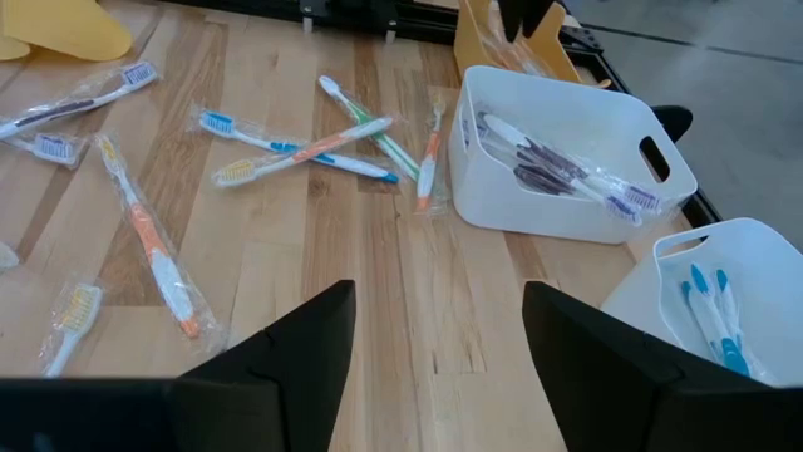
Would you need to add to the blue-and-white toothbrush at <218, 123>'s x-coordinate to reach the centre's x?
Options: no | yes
yes
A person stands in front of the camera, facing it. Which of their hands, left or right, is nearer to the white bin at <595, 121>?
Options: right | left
left
